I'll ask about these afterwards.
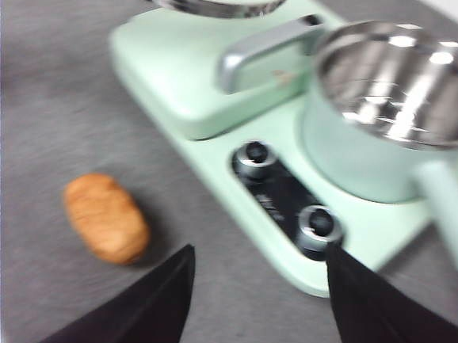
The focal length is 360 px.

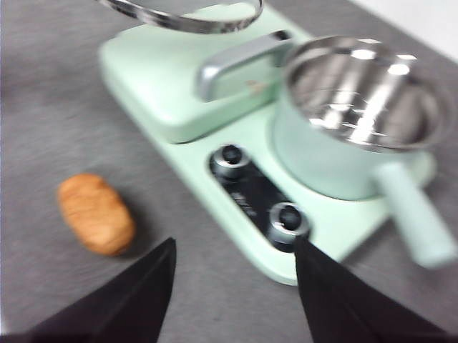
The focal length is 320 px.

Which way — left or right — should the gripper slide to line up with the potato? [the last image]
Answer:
Left.
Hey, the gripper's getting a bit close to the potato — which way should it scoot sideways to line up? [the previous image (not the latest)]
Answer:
Left.
